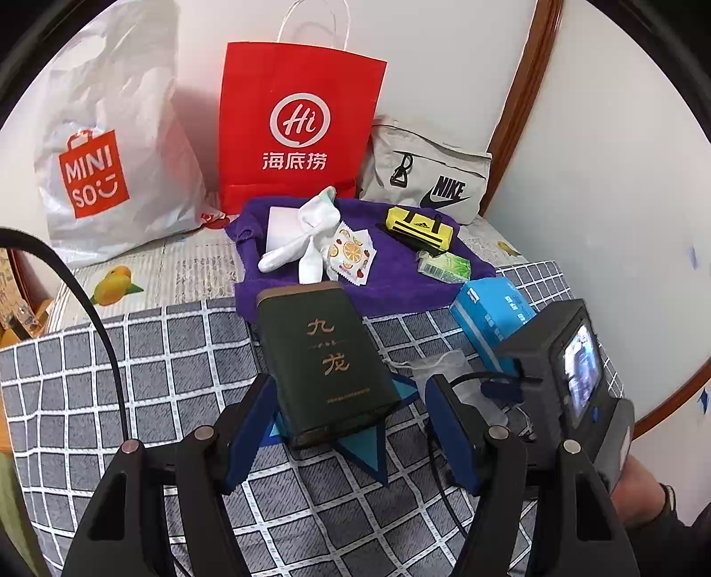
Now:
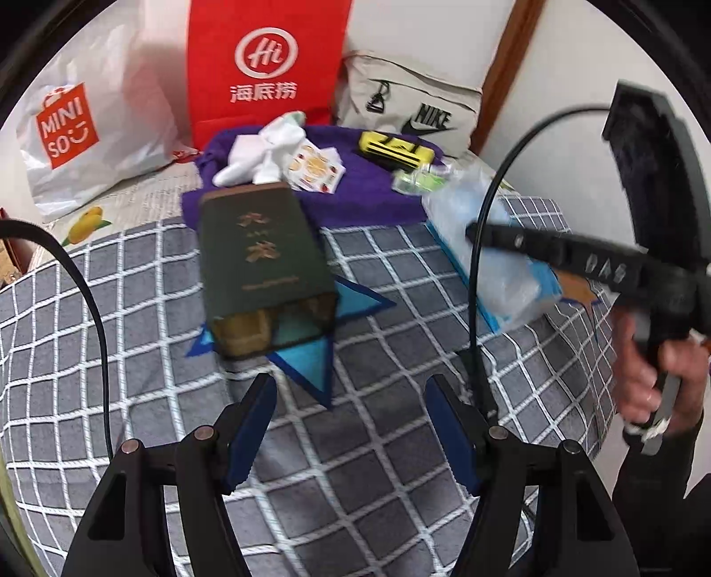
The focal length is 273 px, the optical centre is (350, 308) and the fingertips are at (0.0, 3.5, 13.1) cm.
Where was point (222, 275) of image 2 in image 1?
[301, 387]
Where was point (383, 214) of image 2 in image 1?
[415, 303]
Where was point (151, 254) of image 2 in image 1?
[200, 339]
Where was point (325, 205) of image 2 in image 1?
[368, 298]
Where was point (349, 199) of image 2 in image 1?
[389, 293]
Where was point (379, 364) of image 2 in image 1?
[421, 445]
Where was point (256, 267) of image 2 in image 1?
[330, 380]
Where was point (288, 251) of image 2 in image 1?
[355, 362]
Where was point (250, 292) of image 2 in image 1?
[330, 404]
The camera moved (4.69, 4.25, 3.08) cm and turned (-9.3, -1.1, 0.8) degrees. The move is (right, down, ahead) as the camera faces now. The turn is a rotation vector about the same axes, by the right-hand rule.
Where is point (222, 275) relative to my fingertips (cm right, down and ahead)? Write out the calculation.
In image 1: (301, 387)
Lens distortion: too large to triangulate
Estimated depth ≈ 14.4 cm
Right of the camera ≈ -7.4 cm
Down from the camera ≈ -1.9 cm
Offset = (right, down, depth) − fingertips = (-7.4, -1.9, 14.4) − (0.0, 3.5, 13.1) = (-7.4, -5.4, 1.3) cm
Between the fingers? no
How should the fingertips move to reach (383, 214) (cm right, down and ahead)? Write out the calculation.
In image 1: (415, 303)
Lens distortion: too large to triangulate
Estimated depth ≈ 27.6 cm
Right of the camera ≈ 3.4 cm
Down from the camera ≈ -10.0 cm
Offset = (right, down, depth) − fingertips = (3.4, -10.0, 27.6) − (0.0, 3.5, 13.1) = (3.4, -13.5, 14.5) cm
Between the fingers? no
